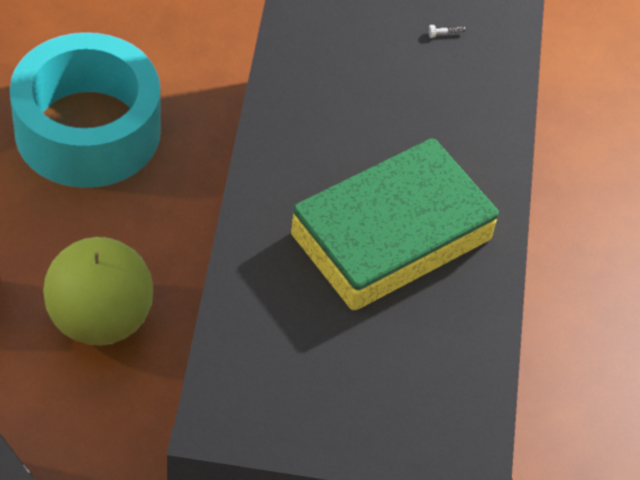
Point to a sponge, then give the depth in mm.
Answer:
[393, 223], 839 mm

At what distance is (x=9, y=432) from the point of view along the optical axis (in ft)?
3.405

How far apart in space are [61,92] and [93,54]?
1.75 inches

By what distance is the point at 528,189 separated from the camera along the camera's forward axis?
0.891 meters

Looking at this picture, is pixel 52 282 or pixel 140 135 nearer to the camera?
pixel 52 282

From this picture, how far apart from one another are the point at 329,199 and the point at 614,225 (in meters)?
0.393

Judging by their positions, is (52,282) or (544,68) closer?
(52,282)

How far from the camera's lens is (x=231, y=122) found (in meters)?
1.205

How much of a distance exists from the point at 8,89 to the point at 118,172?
0.122m

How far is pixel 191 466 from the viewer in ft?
2.568

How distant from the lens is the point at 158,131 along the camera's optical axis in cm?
117.7

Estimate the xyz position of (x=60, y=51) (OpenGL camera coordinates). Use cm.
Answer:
(-19.0, 13.8, -117.0)

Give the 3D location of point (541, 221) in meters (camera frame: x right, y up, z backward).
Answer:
(0.162, 0.014, -1.173)

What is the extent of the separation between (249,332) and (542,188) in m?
0.429

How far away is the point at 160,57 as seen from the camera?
1.238 meters

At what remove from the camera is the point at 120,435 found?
3.421ft

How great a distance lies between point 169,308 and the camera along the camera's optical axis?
110.3 centimetres
